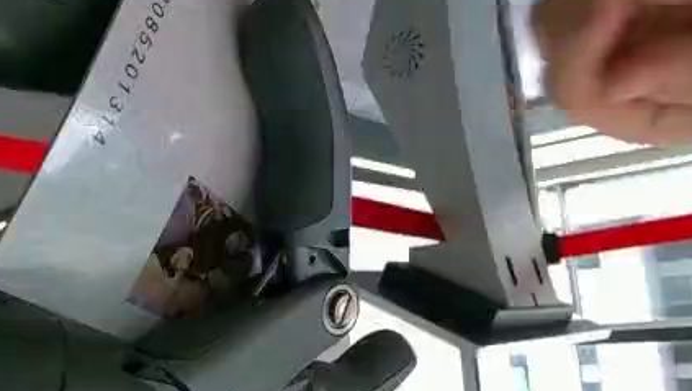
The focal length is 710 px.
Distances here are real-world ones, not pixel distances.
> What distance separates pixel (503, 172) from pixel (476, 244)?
About 18.4 cm.
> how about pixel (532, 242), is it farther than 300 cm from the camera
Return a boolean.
False
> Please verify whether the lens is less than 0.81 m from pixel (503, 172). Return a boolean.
False
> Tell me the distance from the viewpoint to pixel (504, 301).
About 113.2 cm.
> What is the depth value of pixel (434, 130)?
About 122.7 cm.
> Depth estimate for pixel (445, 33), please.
About 122.7 cm.
